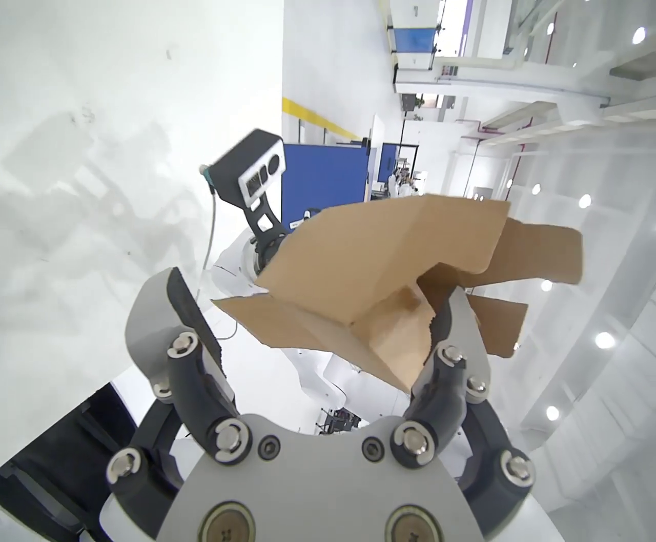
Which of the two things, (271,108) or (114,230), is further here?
(271,108)

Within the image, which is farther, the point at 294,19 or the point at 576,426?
the point at 576,426

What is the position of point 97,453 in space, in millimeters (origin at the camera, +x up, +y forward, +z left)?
(-451, 574, 572)

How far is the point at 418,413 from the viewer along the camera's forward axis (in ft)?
0.22

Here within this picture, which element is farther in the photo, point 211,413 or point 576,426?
point 576,426

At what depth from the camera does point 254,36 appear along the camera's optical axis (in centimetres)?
39.5

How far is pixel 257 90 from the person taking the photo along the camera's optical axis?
0.44 meters

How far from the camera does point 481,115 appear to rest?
6326 millimetres

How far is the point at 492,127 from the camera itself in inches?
261.02

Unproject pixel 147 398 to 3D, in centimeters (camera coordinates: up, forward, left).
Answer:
(-37.1, 72.8, 53.1)

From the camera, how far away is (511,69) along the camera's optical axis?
451.4cm

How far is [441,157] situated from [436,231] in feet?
27.67

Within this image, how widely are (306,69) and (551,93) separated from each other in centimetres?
563.2

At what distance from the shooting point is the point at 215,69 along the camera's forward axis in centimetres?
33.9

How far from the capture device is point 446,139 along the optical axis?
6.75 meters

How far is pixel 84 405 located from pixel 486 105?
9.01m

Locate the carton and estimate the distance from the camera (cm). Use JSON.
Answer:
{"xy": [388, 266], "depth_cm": 11.8}

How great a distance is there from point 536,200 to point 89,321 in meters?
8.14
